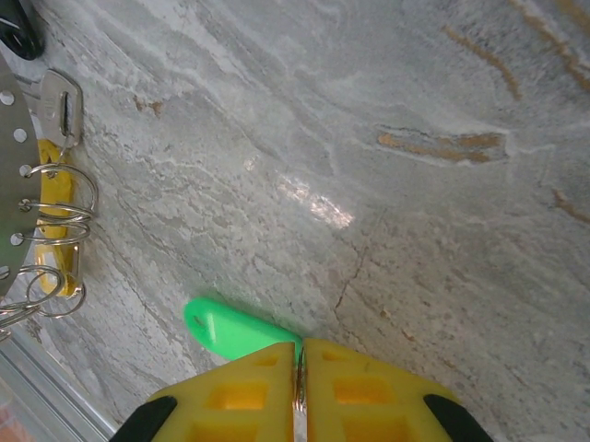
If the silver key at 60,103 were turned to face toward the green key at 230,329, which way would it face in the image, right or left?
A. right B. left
A
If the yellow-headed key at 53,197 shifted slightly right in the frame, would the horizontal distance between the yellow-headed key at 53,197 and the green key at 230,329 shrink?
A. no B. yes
B
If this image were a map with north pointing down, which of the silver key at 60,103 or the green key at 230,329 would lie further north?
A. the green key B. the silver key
A
